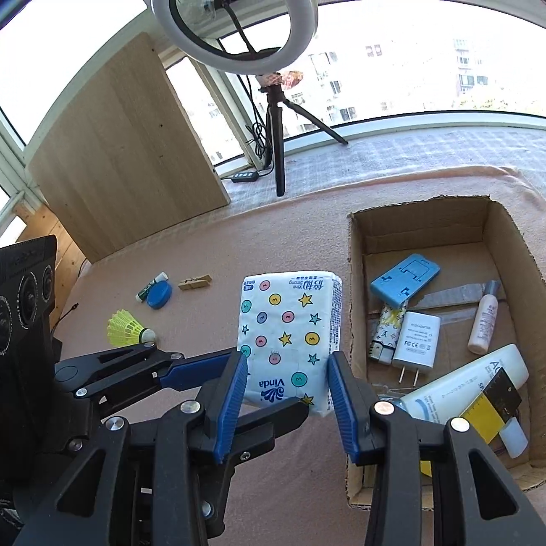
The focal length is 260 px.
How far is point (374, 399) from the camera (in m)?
0.082
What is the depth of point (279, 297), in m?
0.133
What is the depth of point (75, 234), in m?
0.576
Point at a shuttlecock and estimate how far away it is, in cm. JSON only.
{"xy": [124, 330], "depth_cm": 32.9}
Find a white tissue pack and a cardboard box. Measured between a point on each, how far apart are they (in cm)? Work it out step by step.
White tissue pack: at (290, 313), depth ≈ 12.9 cm
Cardboard box: at (472, 237), depth ≈ 23.4 cm
Offset in the image plane ≈ 22.1 cm
Depth offset = 23.4 − 12.9 = 10.5 cm
Straight-line distance = √(offset in the image plane² + depth offset²) = √(22.1² + 10.5²) = 24.5 cm
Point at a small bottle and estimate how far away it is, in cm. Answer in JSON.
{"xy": [486, 315], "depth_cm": 18.0}
